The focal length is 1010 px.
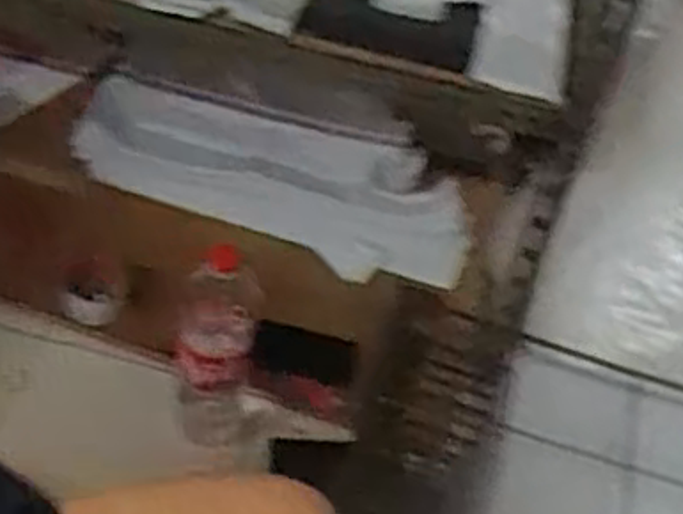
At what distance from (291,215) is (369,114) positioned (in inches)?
7.06

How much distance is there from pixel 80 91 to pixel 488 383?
80.7cm

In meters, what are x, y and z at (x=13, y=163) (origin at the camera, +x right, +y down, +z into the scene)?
(-0.456, -0.129, 1.418)

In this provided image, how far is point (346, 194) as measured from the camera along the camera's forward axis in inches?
55.11

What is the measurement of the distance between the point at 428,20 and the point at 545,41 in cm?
21.6

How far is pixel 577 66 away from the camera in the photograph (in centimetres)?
107.7

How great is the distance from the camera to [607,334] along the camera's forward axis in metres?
1.182

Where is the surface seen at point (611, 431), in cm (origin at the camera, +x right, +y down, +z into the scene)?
(22.3, 14.4, 82.9)

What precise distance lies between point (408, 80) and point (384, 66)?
33 mm

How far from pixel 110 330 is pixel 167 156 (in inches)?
10.59

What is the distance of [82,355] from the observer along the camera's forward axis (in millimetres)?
1272

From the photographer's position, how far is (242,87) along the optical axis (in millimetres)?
1439

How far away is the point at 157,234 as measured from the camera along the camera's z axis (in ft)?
4.617

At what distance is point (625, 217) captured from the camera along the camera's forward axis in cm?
118.5

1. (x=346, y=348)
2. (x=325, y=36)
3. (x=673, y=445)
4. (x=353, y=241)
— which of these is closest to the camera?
(x=673, y=445)

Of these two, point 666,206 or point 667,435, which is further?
point 666,206

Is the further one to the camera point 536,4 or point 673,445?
point 536,4

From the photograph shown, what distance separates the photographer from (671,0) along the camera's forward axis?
1290mm

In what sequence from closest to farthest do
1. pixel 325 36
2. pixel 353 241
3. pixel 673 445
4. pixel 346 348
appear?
1. pixel 673 445
2. pixel 325 36
3. pixel 346 348
4. pixel 353 241

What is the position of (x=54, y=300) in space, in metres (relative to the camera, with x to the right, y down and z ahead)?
(-0.362, 0.055, 1.277)

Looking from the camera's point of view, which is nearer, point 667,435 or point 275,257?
point 667,435

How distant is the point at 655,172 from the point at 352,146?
0.466 meters

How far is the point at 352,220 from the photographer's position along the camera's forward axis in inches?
55.98
